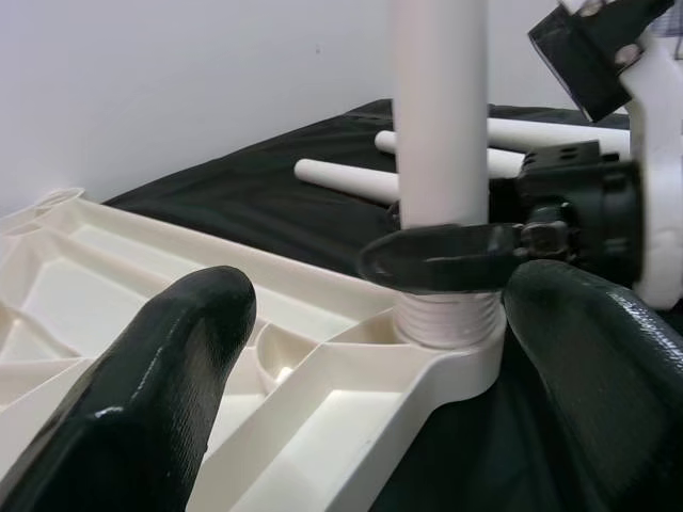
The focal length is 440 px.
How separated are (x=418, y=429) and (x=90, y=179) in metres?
0.508

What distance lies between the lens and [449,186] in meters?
0.156

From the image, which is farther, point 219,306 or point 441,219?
point 441,219

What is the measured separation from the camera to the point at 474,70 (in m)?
0.142

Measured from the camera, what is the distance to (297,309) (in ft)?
0.804

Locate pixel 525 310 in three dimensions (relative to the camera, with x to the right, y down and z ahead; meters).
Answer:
(0.039, 0.012, 0.092)

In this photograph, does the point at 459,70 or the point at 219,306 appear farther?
the point at 459,70

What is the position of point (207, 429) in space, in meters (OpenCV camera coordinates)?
(-0.025, 0.032, 0.080)

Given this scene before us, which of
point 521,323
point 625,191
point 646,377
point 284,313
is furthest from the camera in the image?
point 284,313

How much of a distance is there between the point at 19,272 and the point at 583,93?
1.310ft

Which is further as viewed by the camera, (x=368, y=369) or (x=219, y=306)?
(x=368, y=369)

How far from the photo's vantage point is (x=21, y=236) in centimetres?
38.2

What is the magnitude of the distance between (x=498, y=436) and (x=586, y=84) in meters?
0.138

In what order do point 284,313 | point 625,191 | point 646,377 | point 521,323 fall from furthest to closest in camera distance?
1. point 284,313
2. point 625,191
3. point 521,323
4. point 646,377

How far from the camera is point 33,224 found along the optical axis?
409 mm

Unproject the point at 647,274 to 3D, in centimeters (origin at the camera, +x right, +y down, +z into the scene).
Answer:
(10.0, 0.6, 14.0)

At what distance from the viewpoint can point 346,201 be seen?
40.8cm

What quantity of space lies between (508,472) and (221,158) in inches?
22.09

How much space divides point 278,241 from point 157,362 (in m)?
0.295

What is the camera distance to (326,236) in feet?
1.152

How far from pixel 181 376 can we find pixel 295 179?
0.437 metres

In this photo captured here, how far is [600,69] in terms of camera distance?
0.130 metres

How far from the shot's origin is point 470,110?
0.147m
